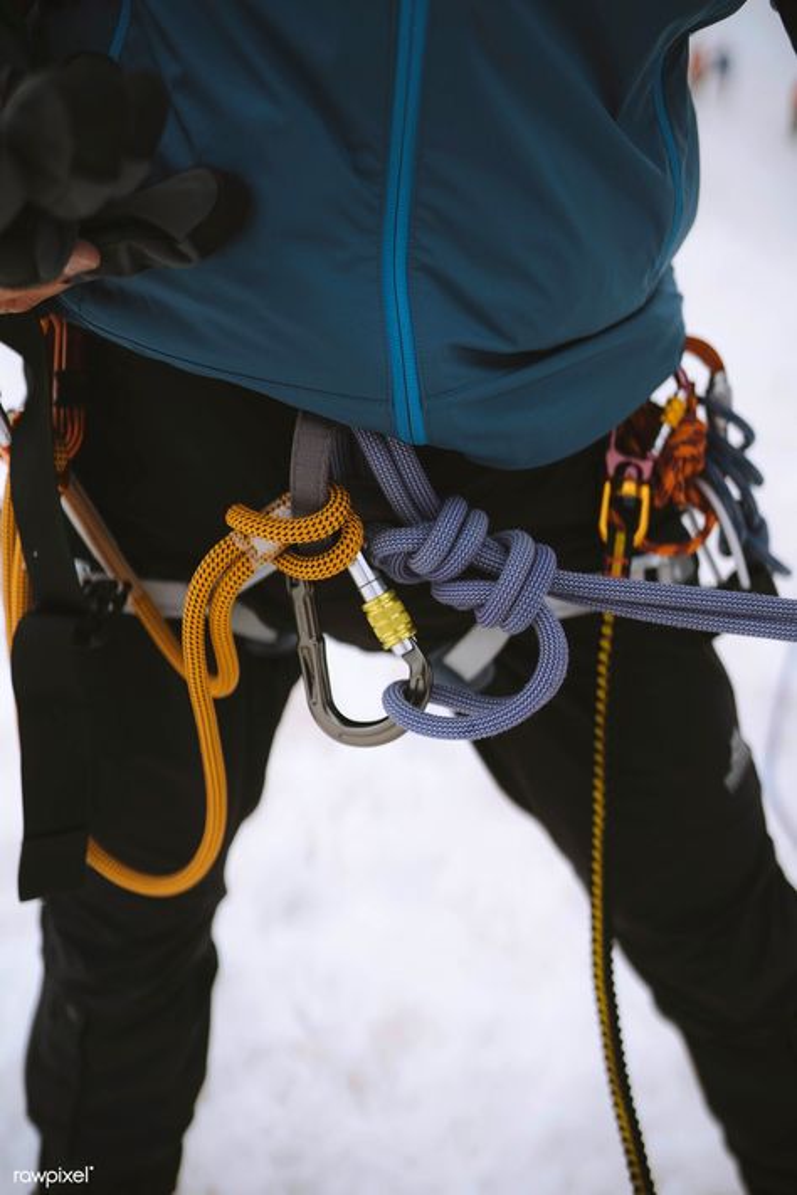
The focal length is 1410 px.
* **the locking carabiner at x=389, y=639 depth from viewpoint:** 26.9 in.
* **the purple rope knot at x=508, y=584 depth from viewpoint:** 26.4 in.
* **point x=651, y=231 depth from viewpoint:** 25.7 in.
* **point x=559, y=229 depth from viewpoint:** 24.0 in.
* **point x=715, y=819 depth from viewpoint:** 31.8 in.
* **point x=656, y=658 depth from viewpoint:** 31.2 in.
